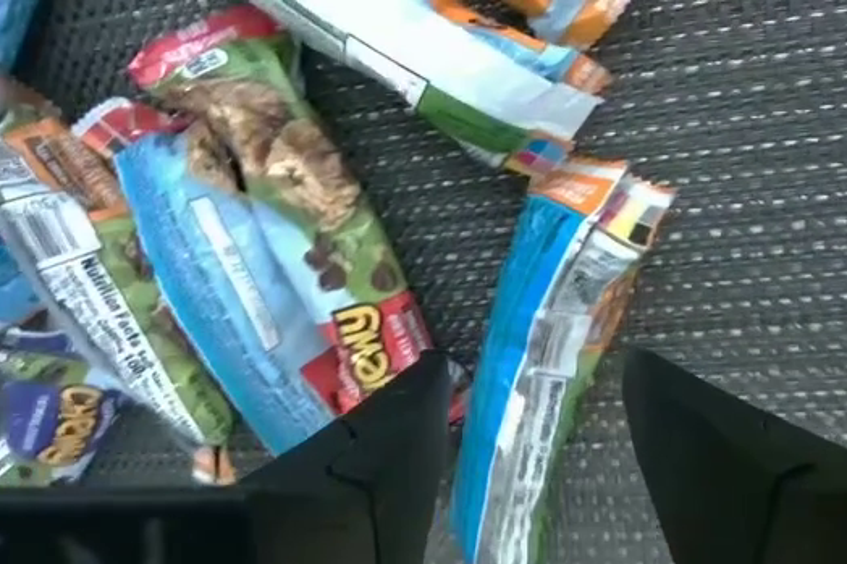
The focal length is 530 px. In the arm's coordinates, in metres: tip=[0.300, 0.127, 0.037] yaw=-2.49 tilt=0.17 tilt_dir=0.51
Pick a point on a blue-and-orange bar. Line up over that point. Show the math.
Blue-and-orange bar: at (560, 291)
Where the gripper would land: (552, 354)
Offset right in the image ≈ 0.002 m
Offset up in the image ≈ 0.015 m
Image right, in the arm's axes = (cos(yaw), sin(yaw)) = (cos(-2.49), sin(-2.49)) = (-0.795, -0.606)
Image up, in the arm's axes = (-sin(yaw), cos(yaw)) = (0.606, -0.795)
Move = offset right × image right + offset up × image up = 0.002 × (-0.795, -0.606) + 0.015 × (0.606, -0.795) = (0.007, -0.013) m
Goal = tip + move = (0.300, 0.127) + (0.007, -0.013) = (0.307, 0.114) m
Distance to move = √(0.007² + (-0.013)²) = 0.015 m
Lined up to begin with (within 0.02 m)? 0.015 < 0.02, so yes
